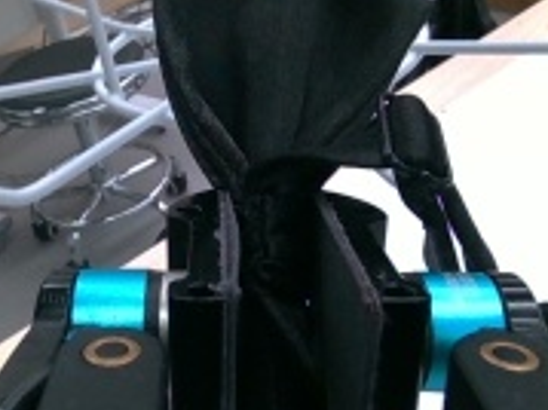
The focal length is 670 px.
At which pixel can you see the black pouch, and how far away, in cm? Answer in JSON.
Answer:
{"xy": [277, 47], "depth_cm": 10.2}

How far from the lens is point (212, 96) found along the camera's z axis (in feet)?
0.333

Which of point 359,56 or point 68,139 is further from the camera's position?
point 68,139

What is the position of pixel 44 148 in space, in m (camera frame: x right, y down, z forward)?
(-0.686, -0.169, 1.924)

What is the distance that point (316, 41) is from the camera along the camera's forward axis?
4.10 inches

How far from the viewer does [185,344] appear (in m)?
0.083

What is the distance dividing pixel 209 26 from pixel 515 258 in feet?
1.138

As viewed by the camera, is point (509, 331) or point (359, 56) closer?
point (509, 331)

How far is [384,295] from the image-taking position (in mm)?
83

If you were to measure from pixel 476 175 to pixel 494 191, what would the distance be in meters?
0.020

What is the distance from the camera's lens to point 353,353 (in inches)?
3.31

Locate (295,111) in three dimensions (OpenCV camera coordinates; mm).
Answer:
(3, -14, 100)

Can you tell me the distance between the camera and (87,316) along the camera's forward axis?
83mm

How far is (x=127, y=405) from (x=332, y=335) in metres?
0.036

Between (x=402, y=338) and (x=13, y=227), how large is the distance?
1.679 m

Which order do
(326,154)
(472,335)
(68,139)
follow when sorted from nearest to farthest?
1. (472,335)
2. (326,154)
3. (68,139)

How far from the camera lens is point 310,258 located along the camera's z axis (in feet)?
0.332

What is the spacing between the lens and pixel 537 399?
0.218ft
